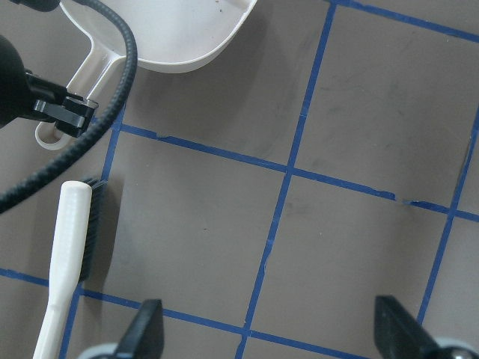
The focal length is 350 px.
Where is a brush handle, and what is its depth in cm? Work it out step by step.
Location: (75, 194)
Edge pixels: (49, 269), (79, 273)
Size in the image = √((79 - 49)² + (273 - 269)²) = 30 px
True size ≈ 3.8 cm
Distance from the camera = focal length · true size / size in the image = 350 · 3.8 / 30 = 44.3 cm
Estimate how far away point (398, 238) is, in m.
0.493
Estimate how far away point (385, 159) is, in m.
0.487
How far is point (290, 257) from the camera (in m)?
0.493
